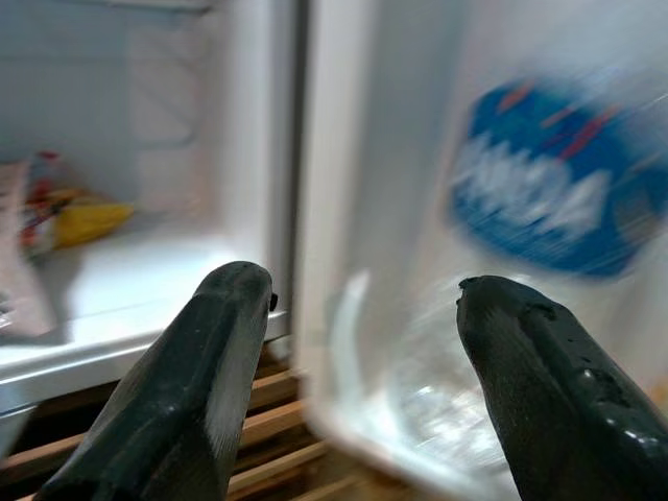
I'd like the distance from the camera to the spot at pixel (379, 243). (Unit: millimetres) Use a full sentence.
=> The camera is separated from the spot at pixel (379, 243) by 173 mm.
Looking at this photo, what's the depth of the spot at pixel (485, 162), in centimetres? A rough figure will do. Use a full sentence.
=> Looking through the camera, the spot at pixel (485, 162) is about 13 cm away.
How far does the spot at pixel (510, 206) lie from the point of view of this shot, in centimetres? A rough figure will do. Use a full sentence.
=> From the viewpoint of this photo, the spot at pixel (510, 206) is 12 cm away.
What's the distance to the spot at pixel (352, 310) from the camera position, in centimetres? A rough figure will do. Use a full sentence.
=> Seen from the camera, the spot at pixel (352, 310) lies at a depth of 18 cm.
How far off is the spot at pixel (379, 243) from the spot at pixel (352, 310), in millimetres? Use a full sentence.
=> The 3D distance between the spot at pixel (352, 310) and the spot at pixel (379, 243) comes to 32 mm.
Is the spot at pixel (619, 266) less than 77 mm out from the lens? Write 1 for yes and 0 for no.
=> 0
